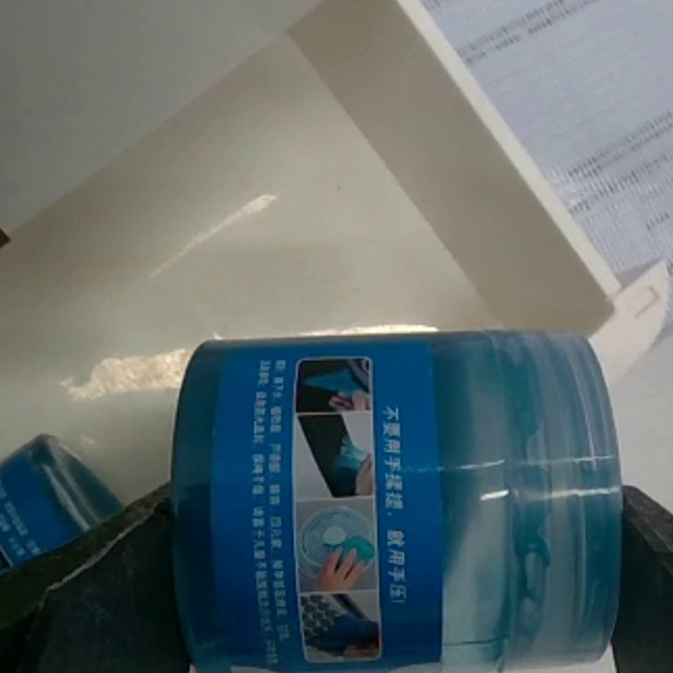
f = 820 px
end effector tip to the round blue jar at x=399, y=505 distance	1.1 inches
